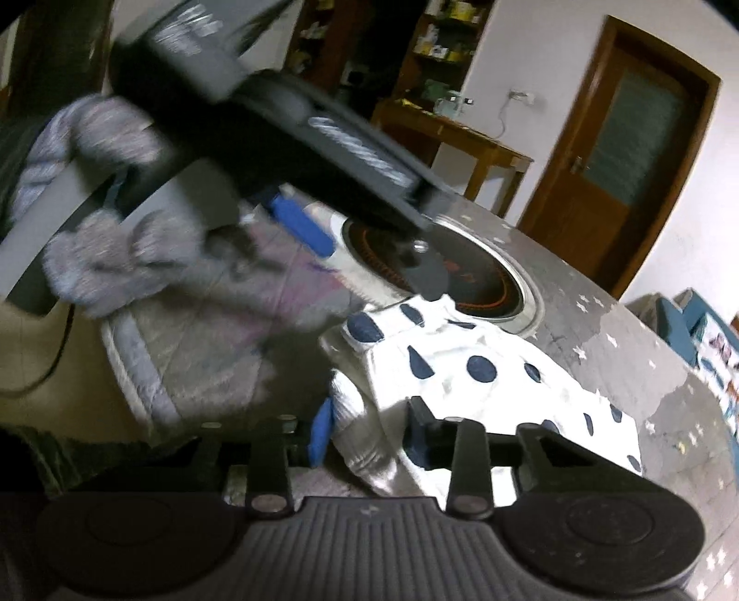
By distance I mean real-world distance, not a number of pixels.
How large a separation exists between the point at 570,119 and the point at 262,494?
246.1 cm

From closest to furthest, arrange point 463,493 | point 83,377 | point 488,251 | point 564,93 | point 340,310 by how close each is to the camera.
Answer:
point 463,493 < point 83,377 < point 340,310 < point 488,251 < point 564,93

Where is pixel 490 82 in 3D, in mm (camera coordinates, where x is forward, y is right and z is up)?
(1882, 856, 1689)

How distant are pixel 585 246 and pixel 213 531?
2.610 meters

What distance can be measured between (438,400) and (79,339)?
23.9 cm

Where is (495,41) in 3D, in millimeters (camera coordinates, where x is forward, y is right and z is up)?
(1711, 898, 2004)

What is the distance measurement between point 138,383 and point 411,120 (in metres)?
1.845

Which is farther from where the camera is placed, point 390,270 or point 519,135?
point 519,135

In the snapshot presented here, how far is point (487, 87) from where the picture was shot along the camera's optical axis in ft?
6.264

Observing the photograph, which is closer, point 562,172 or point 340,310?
point 340,310

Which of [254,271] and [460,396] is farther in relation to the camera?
[254,271]

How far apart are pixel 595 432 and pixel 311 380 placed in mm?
206

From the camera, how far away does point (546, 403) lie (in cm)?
20.0

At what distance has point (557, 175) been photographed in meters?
1.877

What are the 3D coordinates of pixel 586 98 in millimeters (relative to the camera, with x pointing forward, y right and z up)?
(1515, 1386, 1434)

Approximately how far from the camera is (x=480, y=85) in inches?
76.09

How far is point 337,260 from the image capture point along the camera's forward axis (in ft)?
1.079

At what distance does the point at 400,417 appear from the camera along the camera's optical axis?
0.459 ft

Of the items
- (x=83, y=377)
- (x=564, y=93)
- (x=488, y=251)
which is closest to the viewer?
(x=83, y=377)

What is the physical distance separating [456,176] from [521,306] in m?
2.213

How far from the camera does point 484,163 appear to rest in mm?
1451

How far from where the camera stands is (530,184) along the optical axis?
1996 millimetres

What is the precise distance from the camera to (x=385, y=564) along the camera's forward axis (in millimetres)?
42
